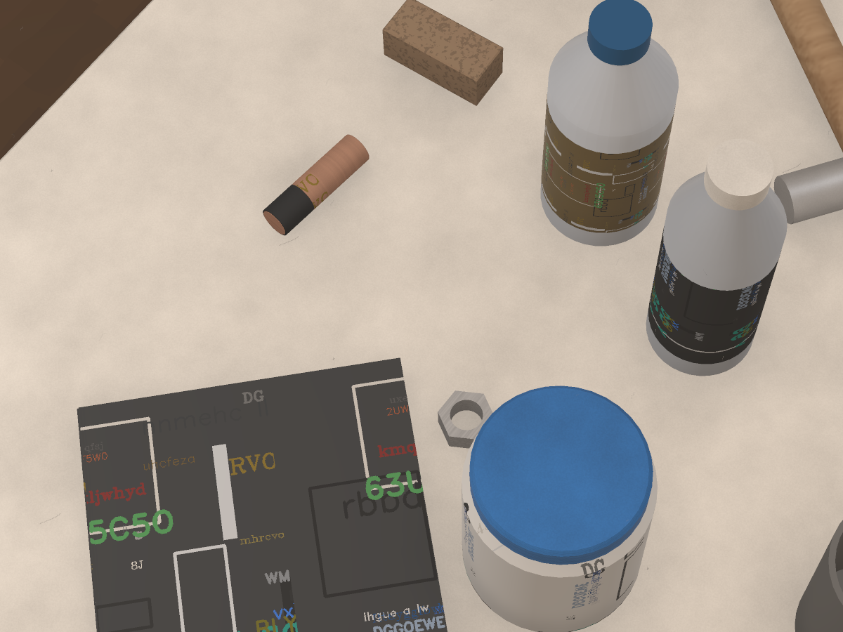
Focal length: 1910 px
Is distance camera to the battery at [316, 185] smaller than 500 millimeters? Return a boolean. false
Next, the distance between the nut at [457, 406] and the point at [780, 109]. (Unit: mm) approx. 258 millimeters
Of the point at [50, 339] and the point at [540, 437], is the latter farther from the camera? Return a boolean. false
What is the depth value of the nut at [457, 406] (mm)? approx. 984 millimeters
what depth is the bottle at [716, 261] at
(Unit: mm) approx. 891 millimeters
